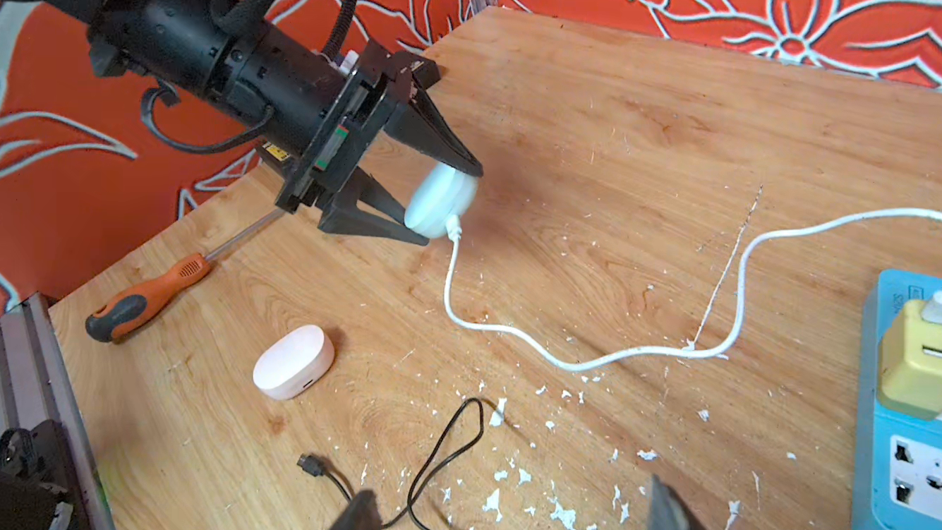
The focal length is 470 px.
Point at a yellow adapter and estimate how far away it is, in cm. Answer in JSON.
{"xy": [924, 368], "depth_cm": 22.8}
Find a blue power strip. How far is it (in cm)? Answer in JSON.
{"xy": [931, 512], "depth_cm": 22.9}
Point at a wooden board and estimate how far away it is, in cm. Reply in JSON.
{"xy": [659, 124], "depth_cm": 51.6}
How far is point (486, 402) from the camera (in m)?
0.344
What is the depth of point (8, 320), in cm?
51.3
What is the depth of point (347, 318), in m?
0.422
